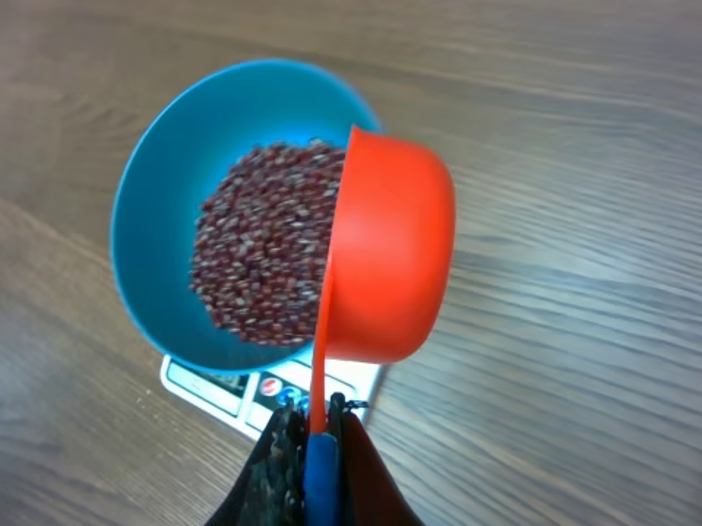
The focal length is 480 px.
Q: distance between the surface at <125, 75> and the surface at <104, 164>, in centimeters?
8.8 centimetres.
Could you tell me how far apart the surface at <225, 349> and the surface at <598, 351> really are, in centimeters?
21.1 centimetres.
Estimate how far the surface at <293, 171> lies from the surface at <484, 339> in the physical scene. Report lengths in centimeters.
15.8 centimetres.
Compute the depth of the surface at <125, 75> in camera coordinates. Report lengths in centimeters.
43.1 centimetres.
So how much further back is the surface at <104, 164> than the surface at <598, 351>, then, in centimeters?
14.4 centimetres.
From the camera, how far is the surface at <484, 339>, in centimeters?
29.5 centimetres.
